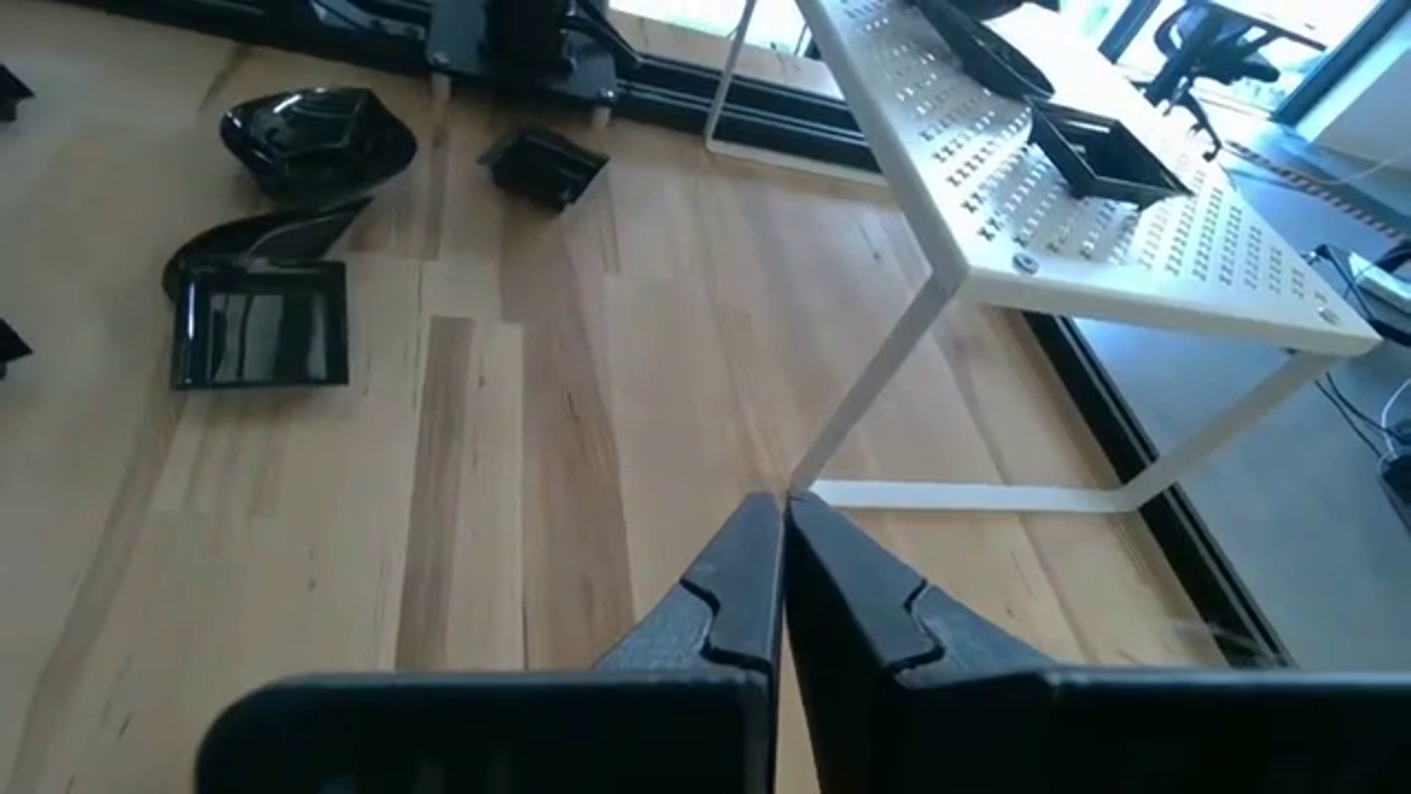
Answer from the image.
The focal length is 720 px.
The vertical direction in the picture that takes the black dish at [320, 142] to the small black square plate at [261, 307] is down.
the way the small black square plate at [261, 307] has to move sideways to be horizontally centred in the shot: right.
